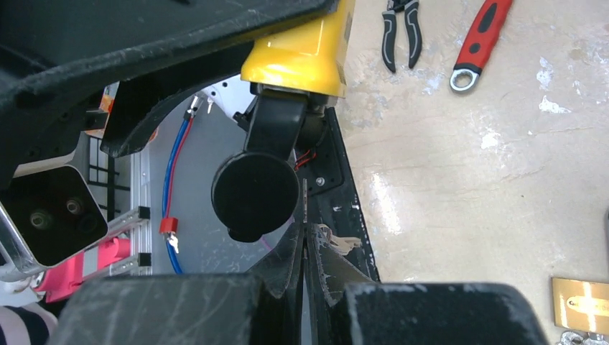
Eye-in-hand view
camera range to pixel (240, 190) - 75 mm
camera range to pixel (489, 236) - 350 mm
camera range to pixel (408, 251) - 395 mm
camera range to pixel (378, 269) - 413 mm
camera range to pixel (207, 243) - 593 mm
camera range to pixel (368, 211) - 436 mm
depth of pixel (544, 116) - 344 mm
